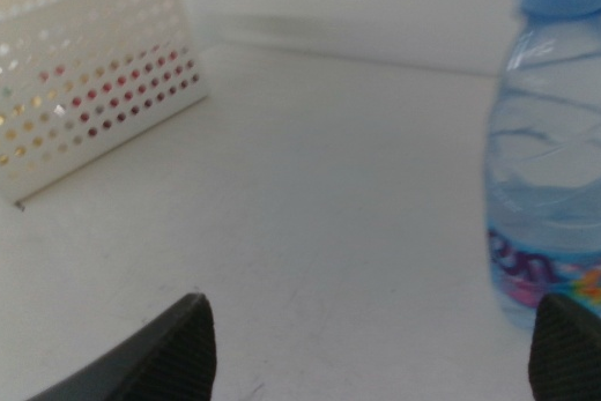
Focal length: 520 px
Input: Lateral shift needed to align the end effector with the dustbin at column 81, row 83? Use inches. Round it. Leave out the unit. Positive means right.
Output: -9
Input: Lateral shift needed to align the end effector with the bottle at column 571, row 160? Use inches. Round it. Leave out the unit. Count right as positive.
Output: 3
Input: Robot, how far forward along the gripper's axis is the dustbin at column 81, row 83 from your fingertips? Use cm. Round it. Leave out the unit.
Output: 36
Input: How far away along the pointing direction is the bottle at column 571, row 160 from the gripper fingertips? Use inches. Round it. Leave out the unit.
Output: 3
